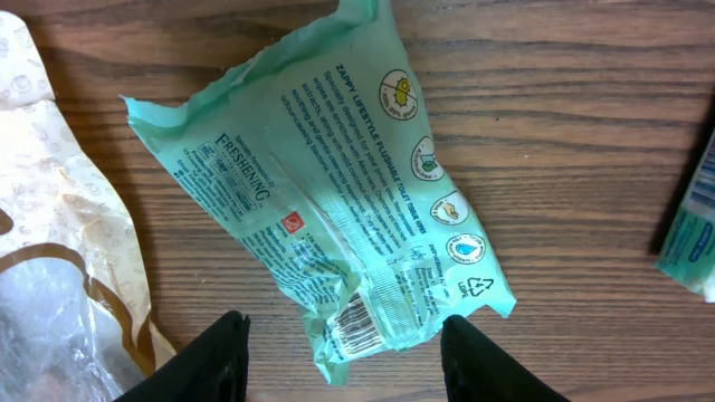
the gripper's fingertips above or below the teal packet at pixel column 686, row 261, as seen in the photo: below
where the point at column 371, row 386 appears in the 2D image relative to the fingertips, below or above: below
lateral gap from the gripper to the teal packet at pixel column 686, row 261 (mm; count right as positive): 115
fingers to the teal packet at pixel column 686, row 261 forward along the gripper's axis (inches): 1.3
